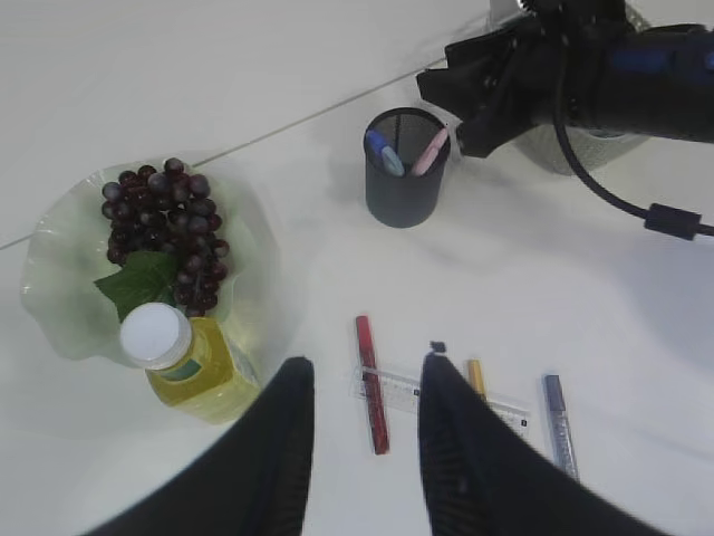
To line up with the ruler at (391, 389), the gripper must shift right.
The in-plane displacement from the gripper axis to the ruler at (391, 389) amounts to 2.7 cm to the right and 24.1 cm down.
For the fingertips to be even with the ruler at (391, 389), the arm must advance 34.3 cm.
